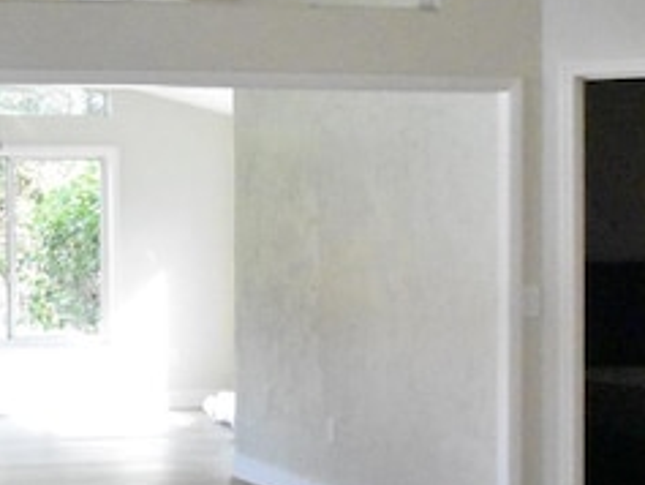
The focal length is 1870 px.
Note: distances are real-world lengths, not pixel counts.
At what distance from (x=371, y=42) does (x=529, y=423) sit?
1.57 m

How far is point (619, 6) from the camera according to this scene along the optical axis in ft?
23.0

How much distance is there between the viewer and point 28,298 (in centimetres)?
1350

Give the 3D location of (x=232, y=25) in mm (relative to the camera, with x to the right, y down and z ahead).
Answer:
(-326, -781, 6795)

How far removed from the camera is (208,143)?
13.7m

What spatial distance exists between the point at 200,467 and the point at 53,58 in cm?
427

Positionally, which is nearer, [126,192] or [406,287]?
[406,287]

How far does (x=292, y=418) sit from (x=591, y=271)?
6.45ft

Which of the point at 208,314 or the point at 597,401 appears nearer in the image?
the point at 597,401

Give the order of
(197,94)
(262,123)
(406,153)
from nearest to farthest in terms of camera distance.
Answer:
(406,153) → (262,123) → (197,94)

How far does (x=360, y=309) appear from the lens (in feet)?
28.4

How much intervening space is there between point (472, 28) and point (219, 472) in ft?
12.7

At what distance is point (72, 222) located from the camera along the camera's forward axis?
13.5m

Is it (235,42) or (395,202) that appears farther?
(395,202)

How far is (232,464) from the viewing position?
10.4 metres

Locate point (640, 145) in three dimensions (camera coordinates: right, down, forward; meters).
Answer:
(1.77, -0.53, 10.54)

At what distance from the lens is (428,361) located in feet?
26.4

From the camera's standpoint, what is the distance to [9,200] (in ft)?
43.8

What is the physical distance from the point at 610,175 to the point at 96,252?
4497mm

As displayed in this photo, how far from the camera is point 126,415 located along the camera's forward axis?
13.1 m

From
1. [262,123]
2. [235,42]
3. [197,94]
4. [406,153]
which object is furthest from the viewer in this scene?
[197,94]

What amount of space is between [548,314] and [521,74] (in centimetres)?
91

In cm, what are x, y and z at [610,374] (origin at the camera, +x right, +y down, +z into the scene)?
(148, 68, 969)
